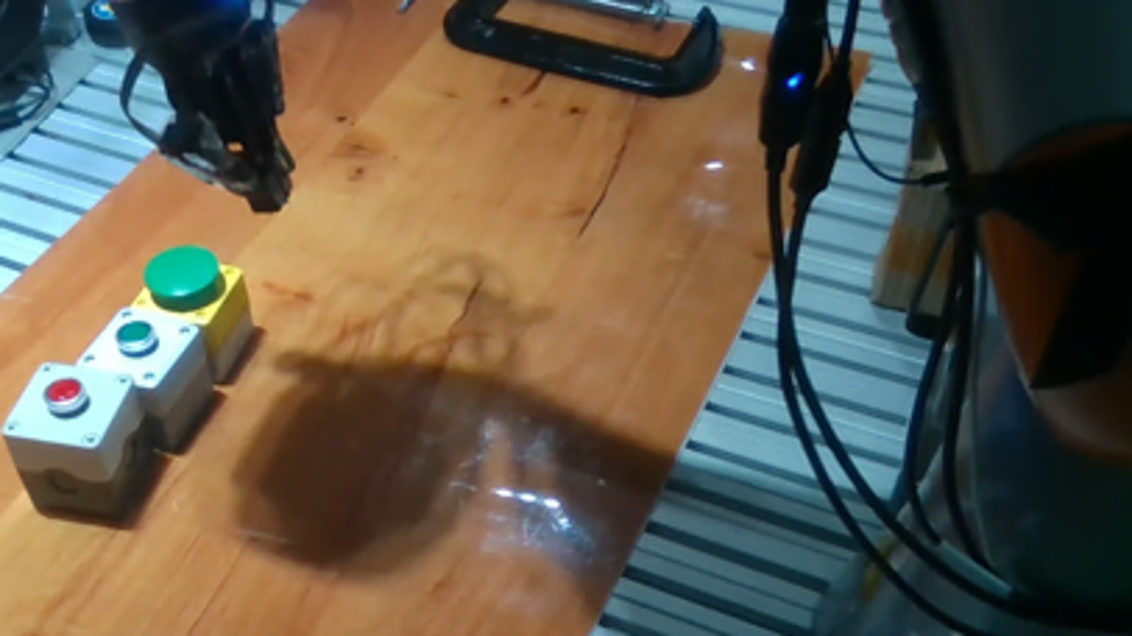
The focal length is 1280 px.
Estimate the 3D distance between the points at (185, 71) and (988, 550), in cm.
51.4
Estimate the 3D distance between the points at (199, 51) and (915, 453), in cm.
46.5
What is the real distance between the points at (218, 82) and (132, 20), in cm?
6.2
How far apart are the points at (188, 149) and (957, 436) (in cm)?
46.1
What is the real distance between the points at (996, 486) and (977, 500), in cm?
1.2
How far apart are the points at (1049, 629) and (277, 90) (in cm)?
55.2
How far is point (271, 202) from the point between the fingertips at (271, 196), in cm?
1.6
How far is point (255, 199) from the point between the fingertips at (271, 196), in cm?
2.2
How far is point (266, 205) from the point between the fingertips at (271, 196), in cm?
2.2
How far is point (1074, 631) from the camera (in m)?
0.66
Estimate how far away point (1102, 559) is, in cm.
64.8
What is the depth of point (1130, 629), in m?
0.66
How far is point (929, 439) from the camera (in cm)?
71.3
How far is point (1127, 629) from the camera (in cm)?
65.8
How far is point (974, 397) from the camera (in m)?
0.69
